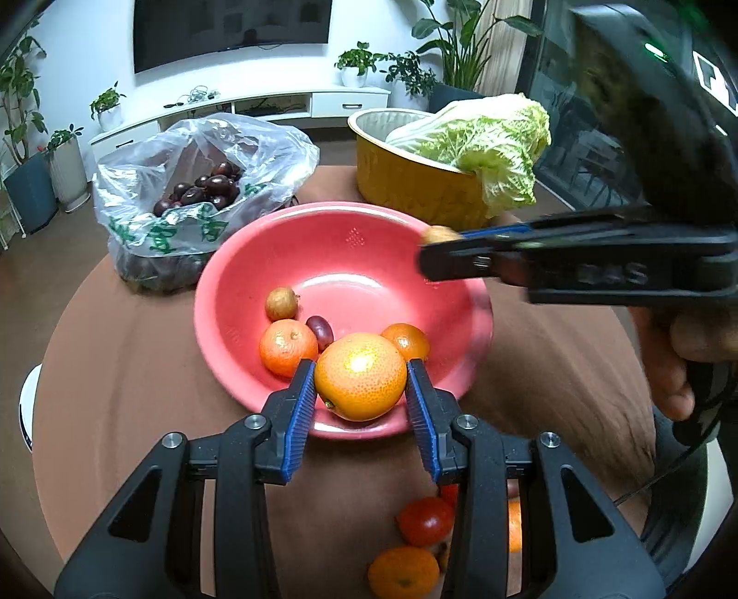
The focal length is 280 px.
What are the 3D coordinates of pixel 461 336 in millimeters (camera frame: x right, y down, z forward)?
(66, 26, 176)

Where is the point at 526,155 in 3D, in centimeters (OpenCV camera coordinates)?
(15.3, -13.0, 20.7)

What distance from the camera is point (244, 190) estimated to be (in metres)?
0.209

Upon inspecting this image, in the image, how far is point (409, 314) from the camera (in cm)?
23.7

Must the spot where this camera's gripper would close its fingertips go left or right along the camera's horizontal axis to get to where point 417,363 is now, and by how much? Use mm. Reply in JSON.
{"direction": "right", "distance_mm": 24}

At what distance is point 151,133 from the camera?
3.872 ft

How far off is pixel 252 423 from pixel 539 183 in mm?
2703

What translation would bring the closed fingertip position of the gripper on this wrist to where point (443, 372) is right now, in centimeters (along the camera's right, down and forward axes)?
(4.7, 0.9, 2.2)

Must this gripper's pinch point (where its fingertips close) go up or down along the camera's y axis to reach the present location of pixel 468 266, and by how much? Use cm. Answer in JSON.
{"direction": "up", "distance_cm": 4.8}

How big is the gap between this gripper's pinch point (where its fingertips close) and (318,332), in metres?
0.078

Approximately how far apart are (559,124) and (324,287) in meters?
2.904

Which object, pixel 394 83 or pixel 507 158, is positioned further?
pixel 394 83

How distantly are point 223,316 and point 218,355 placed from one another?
37 mm

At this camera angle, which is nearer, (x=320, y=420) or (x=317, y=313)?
(x=320, y=420)

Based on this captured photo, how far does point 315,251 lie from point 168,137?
0.247 m

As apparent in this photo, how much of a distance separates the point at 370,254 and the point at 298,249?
6.5 cm

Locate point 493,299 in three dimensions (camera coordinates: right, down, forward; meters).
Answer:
(0.133, 0.004, 0.266)

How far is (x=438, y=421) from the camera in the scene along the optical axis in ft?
0.260

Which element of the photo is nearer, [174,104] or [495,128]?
[495,128]

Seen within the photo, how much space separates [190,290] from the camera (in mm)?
234

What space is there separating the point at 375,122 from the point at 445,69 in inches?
76.60

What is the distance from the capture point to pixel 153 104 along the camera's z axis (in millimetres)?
1213

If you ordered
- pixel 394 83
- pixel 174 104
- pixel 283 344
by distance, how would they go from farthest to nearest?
1. pixel 394 83
2. pixel 174 104
3. pixel 283 344

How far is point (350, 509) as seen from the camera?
0.441 feet

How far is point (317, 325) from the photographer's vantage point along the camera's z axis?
0.206 m

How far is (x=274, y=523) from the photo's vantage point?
12.2cm

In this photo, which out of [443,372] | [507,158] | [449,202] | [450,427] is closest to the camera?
[450,427]
